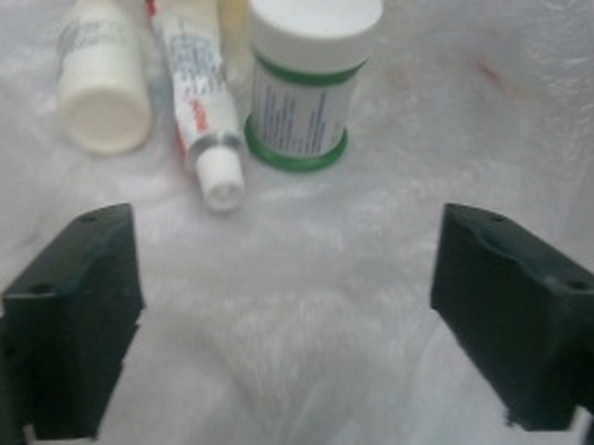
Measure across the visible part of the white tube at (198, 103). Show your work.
True span ≈ 2.1 cm
Edge pixels: (175, 108), (230, 98)
Apparent span = √((230 − 175)² + (108 − 98)²) = 56 px
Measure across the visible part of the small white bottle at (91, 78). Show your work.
True span ≈ 3.0 cm
Edge pixels: (59, 84), (143, 69)
Apparent span = √((143 − 59)² + (84 − 69)²) = 85 px
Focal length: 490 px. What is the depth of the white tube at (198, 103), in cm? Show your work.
Depth = focal length × true span / apparent span = 490 × 2.1 / 56 = 18.4 cm
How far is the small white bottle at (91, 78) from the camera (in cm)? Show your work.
Depth = focal length × true span / apparent span = 490 × 3.0 / 85 = 17.3 cm
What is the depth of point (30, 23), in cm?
21.2
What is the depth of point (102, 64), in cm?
16.9
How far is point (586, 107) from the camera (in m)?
0.210
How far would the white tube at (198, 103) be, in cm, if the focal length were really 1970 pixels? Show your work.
Depth = focal length × true span / apparent span = 1970 × 2.1 / 56 = 73.9 cm
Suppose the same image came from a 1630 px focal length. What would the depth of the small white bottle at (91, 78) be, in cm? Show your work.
Depth = focal length × true span / apparent span = 1630 × 3.0 / 85 = 57.5 cm
